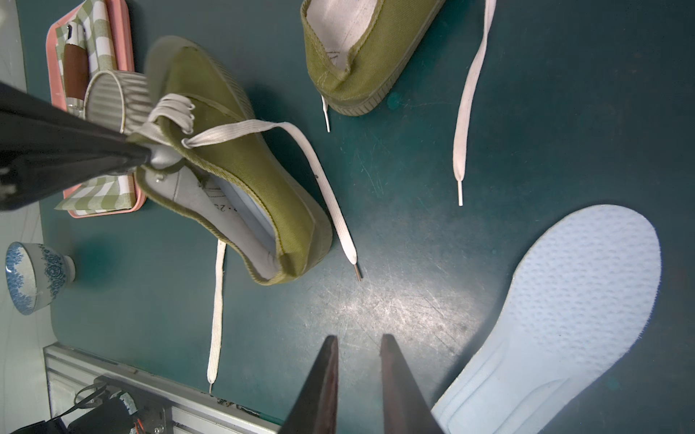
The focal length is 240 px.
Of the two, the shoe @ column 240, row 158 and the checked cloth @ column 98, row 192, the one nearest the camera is the shoe.
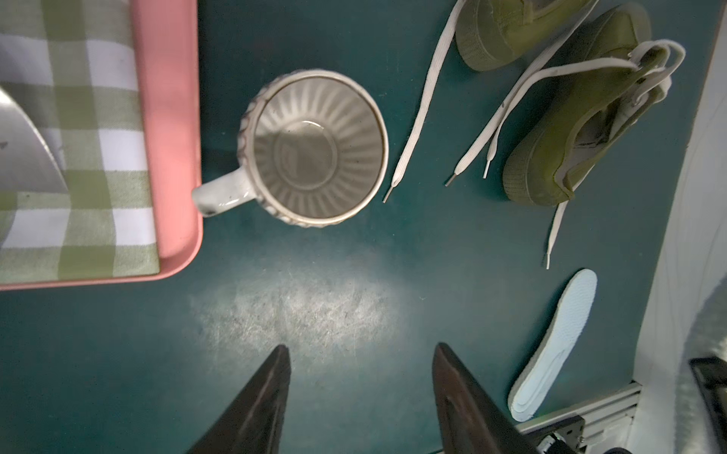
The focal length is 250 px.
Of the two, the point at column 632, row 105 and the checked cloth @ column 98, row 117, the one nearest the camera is the checked cloth @ column 98, row 117.
